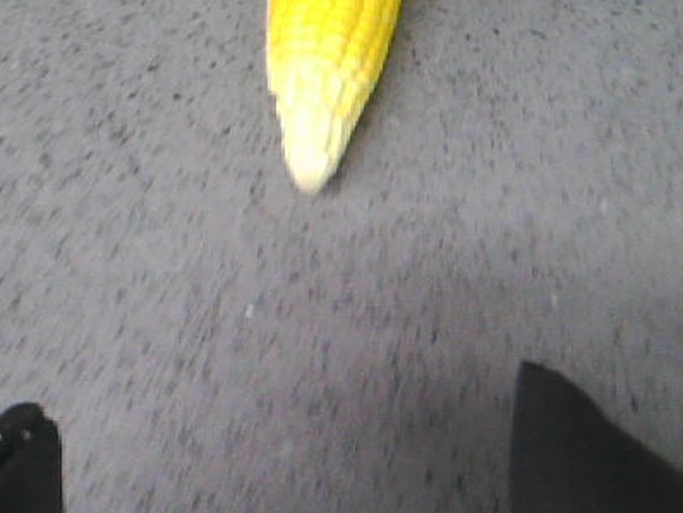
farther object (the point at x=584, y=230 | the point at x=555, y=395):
The point at x=584, y=230.
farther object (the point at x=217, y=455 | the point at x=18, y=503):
The point at x=217, y=455.
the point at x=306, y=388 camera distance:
27 centimetres.
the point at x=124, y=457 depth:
26 centimetres.
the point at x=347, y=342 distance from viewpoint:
27 centimetres.
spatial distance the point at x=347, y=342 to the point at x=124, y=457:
8 centimetres.
